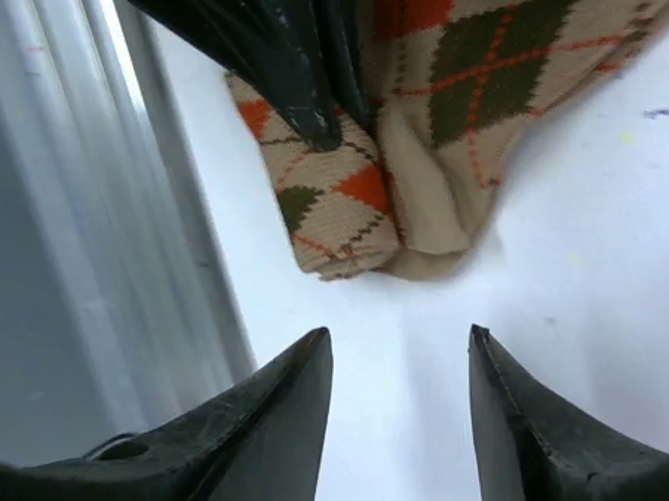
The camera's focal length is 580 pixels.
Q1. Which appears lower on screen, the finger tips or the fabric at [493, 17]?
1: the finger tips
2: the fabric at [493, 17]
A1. 1

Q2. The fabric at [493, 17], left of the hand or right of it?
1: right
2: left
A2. 1

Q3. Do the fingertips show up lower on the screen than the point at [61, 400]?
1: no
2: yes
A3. 1

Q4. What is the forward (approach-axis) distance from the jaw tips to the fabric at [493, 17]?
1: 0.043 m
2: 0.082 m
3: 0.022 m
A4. 2

